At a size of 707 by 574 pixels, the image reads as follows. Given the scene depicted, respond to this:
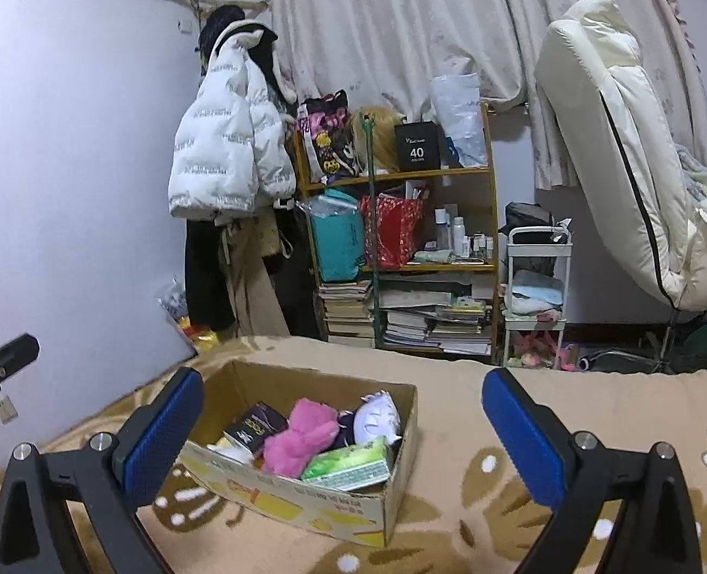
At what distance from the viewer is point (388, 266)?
1168 mm

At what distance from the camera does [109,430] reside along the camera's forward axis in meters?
0.420

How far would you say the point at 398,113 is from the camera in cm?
114.0

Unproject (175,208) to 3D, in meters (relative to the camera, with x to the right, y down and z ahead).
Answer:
(-0.540, -0.237, 0.884)

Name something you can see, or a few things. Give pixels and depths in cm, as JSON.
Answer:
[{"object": "green tissue pack", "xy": [351, 466], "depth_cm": 24.5}, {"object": "pink plush", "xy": [300, 436], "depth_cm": 33.0}, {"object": "white-faced doll", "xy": [377, 418], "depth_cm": 31.3}, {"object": "open cardboard box", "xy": [345, 501], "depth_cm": 22.2}]

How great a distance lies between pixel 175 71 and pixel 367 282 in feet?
4.496

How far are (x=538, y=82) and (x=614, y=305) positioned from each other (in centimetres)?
95.9

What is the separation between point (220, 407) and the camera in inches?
15.30

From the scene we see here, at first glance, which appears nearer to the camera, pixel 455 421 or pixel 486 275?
pixel 455 421

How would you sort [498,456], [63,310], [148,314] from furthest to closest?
1. [148,314]
2. [63,310]
3. [498,456]

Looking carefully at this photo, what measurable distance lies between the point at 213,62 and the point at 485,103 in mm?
1002

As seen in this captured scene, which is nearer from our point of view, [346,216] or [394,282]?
[346,216]

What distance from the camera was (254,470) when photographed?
24.2cm

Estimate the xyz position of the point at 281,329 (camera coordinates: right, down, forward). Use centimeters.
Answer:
(-29.5, 17.5, 133.1)

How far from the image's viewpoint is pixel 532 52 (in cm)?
83.4

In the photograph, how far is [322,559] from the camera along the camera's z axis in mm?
244

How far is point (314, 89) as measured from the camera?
4.065 feet

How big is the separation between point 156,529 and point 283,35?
174.5 cm
